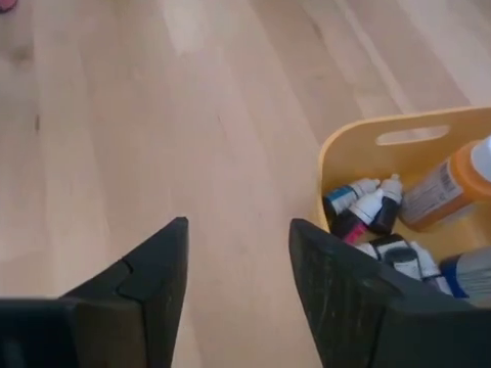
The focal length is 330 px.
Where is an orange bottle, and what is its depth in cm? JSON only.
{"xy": [484, 174], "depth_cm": 17.5}
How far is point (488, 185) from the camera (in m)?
0.177
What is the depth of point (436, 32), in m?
0.323
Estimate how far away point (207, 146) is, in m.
0.289
